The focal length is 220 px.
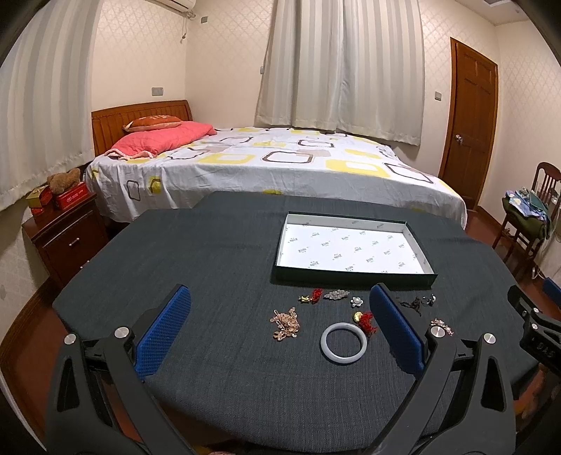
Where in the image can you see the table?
(210, 252)

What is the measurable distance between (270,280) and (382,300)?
0.31m

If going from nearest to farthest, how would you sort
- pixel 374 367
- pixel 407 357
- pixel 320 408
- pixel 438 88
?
pixel 407 357
pixel 320 408
pixel 374 367
pixel 438 88

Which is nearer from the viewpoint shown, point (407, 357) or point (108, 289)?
point (407, 357)

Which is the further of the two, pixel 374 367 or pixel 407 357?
pixel 374 367

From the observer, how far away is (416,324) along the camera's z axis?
6.8cm

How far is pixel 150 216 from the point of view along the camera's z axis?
577 millimetres

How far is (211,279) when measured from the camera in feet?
1.25

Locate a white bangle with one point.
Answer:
(343, 343)

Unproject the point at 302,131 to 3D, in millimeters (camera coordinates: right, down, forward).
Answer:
(193, -865, 1832)

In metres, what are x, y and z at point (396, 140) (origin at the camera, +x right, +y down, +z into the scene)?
(1.148, -0.852, 1.804)

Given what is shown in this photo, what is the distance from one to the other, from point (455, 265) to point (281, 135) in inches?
57.90

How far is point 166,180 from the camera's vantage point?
85.9 cm

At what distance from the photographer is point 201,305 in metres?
0.33

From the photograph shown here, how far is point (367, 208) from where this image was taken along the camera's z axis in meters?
0.70

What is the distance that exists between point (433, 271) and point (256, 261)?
371 millimetres

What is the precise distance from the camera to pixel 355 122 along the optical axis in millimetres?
1791

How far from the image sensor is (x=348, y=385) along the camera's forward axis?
0.21 meters

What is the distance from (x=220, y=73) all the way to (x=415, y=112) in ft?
6.68
